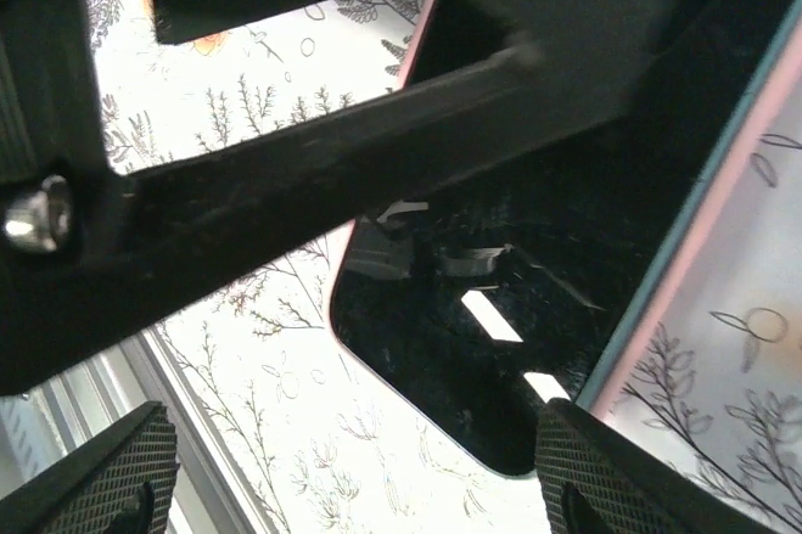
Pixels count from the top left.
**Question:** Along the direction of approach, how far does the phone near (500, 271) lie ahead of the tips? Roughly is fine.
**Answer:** 0.03 metres

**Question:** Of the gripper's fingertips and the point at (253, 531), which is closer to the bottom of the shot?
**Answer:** The point at (253, 531)

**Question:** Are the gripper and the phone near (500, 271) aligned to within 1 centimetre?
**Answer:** No

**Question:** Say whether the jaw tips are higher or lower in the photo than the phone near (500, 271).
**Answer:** Lower

